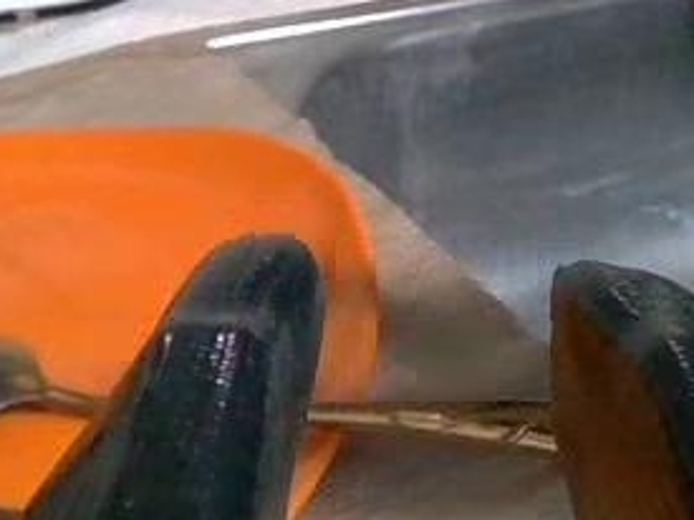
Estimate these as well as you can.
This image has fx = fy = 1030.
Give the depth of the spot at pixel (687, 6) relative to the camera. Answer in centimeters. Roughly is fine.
58
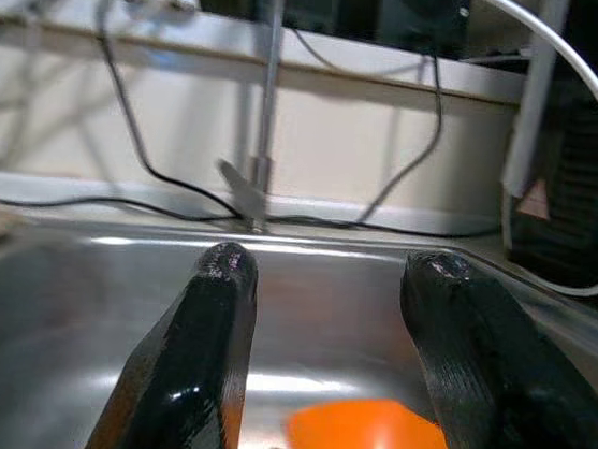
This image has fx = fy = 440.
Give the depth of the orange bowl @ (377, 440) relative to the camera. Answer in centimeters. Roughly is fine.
45
